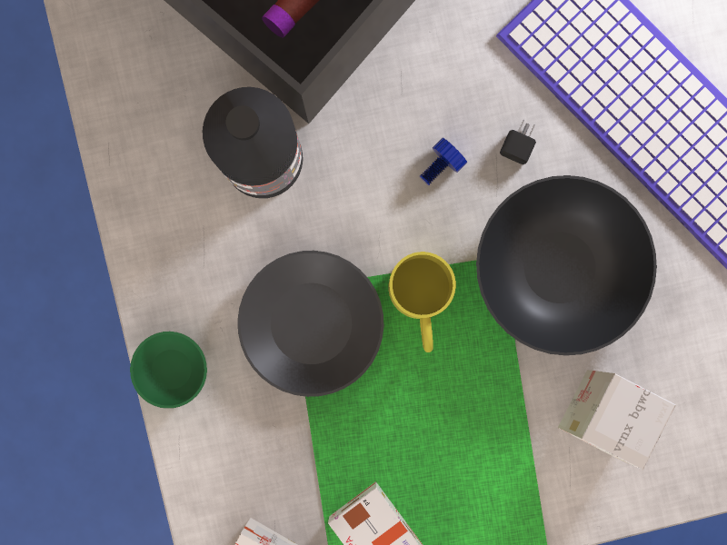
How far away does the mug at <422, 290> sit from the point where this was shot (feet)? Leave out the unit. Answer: 6.1
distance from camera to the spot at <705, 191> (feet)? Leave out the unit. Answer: 6.0
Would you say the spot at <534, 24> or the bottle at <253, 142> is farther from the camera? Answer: spot at <534, 24>
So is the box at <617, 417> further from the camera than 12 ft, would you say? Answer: Nope
